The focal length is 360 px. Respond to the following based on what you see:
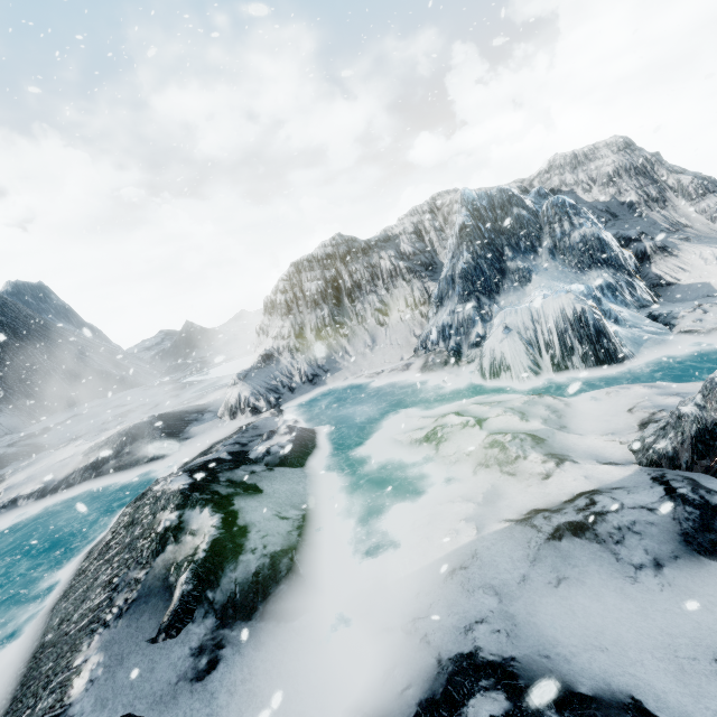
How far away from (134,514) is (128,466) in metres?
5.19

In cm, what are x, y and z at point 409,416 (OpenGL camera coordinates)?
(111, -126, -783)

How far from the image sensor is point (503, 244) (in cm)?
1290

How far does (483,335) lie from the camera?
10.5 meters

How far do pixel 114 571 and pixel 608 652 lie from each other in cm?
540

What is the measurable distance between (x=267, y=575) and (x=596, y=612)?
3.34m

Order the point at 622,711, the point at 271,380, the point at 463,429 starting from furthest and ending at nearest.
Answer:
1. the point at 271,380
2. the point at 463,429
3. the point at 622,711

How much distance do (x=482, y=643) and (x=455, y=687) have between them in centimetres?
42

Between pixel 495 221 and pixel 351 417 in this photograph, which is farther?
pixel 495 221

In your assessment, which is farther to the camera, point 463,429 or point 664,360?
point 664,360

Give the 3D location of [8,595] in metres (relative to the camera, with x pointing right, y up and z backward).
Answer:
(-5.94, -4.02, -6.08)

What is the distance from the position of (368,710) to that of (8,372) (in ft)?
98.3

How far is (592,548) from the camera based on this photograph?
3395 millimetres

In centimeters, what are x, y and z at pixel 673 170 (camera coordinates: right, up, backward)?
(1223, 727, -1390)

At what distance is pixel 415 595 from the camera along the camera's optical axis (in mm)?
3645

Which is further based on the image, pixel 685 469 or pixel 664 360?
pixel 664 360

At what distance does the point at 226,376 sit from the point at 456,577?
19357 mm

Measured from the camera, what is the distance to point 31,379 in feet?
76.7

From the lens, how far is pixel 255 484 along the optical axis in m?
5.97

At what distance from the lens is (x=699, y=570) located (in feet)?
9.82

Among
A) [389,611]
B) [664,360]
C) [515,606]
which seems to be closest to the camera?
[515,606]

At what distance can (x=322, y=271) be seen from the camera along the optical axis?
1545 cm

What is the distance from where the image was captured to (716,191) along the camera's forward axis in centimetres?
1295
